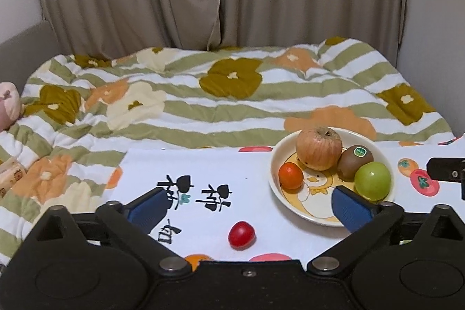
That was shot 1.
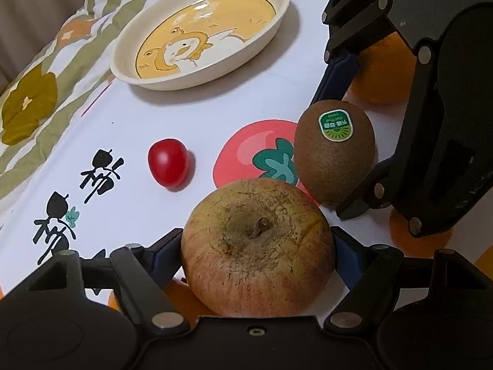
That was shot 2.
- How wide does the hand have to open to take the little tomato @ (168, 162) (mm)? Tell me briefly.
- The real width of the little tomato @ (168, 162) is roughly 29 millimetres.
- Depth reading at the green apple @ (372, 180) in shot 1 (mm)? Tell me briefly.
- The green apple @ (372, 180) in shot 1 appears at a camera distance of 322 millimetres.
